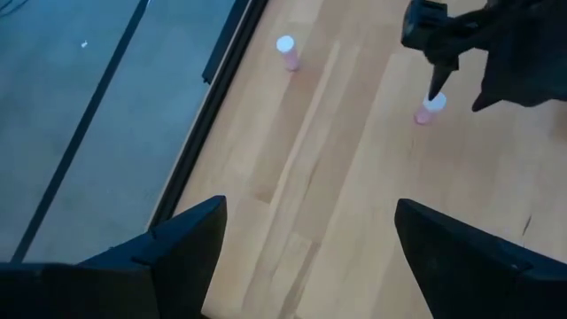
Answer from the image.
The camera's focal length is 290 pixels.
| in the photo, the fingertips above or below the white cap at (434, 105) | Below |
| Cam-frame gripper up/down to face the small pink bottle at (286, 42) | Up |
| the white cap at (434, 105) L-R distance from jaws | Right 179 millimetres |
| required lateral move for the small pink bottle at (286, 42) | Left |
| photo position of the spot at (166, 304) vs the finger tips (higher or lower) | Lower |
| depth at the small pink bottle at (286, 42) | 429 millimetres |
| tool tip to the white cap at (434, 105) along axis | 272 millimetres |
